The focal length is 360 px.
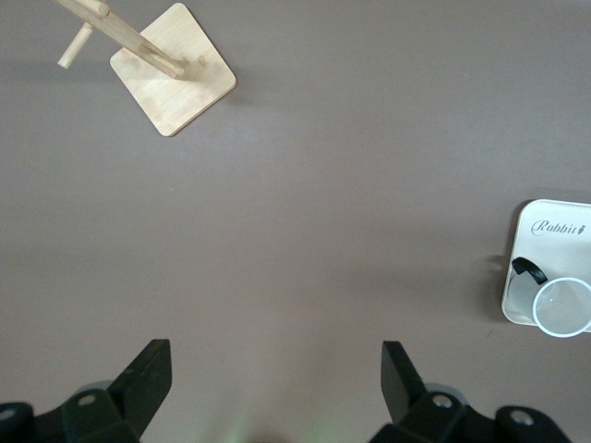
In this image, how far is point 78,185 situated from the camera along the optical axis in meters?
0.643

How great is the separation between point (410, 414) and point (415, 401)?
0.037ft

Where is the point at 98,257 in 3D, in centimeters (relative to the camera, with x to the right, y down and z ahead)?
(-37.1, 5.9, 65.9)

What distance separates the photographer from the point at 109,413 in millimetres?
98

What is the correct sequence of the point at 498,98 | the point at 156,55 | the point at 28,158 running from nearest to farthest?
the point at 156,55 → the point at 498,98 → the point at 28,158

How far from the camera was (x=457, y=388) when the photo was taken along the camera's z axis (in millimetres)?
658

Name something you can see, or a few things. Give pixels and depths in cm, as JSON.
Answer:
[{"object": "cup", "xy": [563, 307], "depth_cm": 58.6}]

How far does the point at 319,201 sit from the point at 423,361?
0.351 m

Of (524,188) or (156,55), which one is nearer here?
(156,55)

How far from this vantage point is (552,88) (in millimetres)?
578

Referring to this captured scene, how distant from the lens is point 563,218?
602 mm

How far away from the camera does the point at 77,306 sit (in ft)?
2.215

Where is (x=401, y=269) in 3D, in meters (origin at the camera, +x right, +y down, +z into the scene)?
(0.182, 0.077, 0.633)

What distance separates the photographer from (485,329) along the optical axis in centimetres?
64.0

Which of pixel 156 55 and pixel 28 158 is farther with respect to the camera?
pixel 28 158

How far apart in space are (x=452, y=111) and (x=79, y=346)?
806 millimetres

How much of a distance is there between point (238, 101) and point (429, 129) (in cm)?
32.6

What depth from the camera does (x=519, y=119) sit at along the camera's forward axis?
1.929ft
